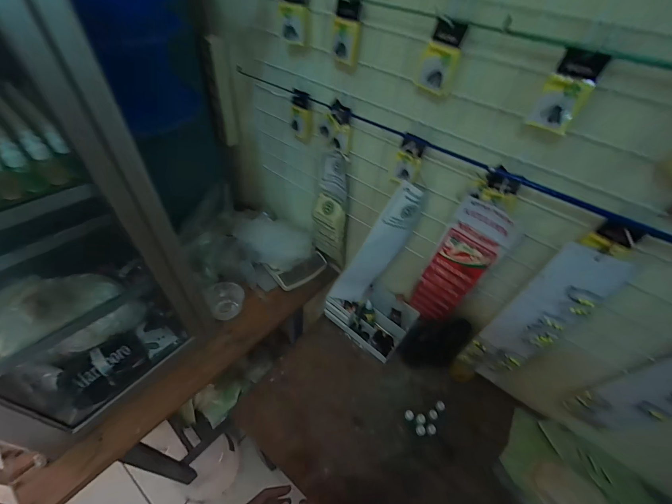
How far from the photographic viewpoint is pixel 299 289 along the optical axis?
0.863 m

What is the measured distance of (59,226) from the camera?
0.586 metres

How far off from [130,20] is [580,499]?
46.45 inches

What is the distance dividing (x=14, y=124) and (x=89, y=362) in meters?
0.429

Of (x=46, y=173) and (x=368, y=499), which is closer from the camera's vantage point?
(x=46, y=173)

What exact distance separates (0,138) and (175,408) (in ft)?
1.789

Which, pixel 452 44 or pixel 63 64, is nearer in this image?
pixel 63 64

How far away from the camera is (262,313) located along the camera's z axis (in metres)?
0.816

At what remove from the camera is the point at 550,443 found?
68.6cm

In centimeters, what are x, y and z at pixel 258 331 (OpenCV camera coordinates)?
(-21.2, 21.7, 80.3)

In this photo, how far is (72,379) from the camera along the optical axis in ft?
1.796

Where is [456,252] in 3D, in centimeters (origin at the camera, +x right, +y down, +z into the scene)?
(24.9, 0.1, 60.9)

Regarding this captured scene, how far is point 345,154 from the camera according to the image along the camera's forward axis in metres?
0.659

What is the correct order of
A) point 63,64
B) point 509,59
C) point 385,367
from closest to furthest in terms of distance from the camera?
point 63,64 < point 509,59 < point 385,367

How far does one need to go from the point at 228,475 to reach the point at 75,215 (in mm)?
1144

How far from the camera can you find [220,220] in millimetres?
834

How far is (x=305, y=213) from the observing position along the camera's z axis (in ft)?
2.852

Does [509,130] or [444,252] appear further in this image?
[444,252]

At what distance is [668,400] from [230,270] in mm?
986

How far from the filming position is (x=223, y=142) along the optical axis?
884 mm

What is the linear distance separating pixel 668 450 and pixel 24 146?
3.767ft

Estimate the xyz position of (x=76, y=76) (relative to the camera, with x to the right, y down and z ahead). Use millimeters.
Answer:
(-273, -185, 311)

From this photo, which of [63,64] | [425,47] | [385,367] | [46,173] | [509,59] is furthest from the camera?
[385,367]
